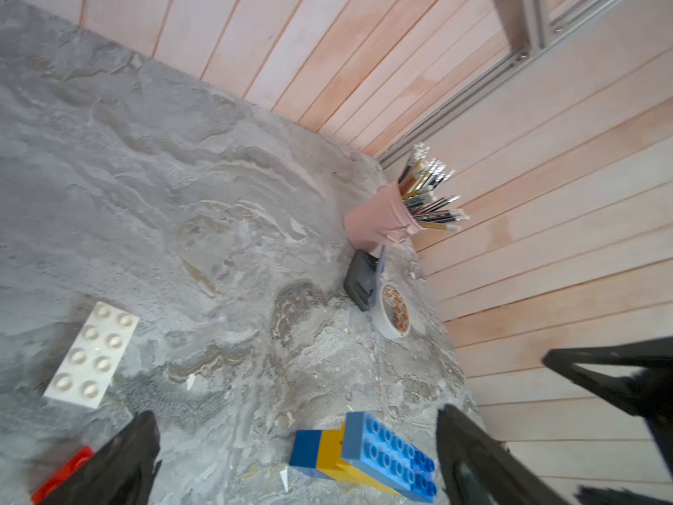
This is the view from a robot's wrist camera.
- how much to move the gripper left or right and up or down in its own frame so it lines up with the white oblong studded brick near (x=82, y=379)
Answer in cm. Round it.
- The in-plane displacement from the gripper axis to the white oblong studded brick near (x=82, y=379) amounts to 14 centimetres to the left and 6 centimetres down.
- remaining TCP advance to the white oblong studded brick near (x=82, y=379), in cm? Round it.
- Along the tool axis, the white oblong studded brick near (x=82, y=379) sits beyond the tool tip by 7 centimetres.
